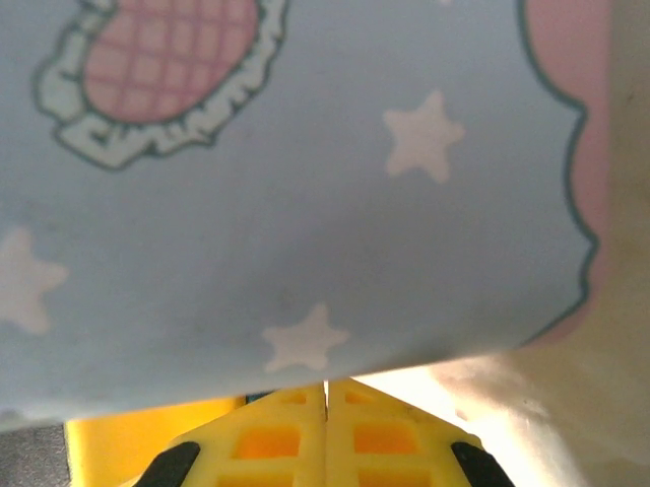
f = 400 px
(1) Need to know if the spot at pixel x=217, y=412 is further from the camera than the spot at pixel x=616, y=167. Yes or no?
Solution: Yes
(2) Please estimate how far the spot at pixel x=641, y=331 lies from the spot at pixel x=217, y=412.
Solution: 8.3 cm
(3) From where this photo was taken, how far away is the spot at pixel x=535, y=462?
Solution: 8.5 cm
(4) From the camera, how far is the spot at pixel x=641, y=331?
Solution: 6.4 cm
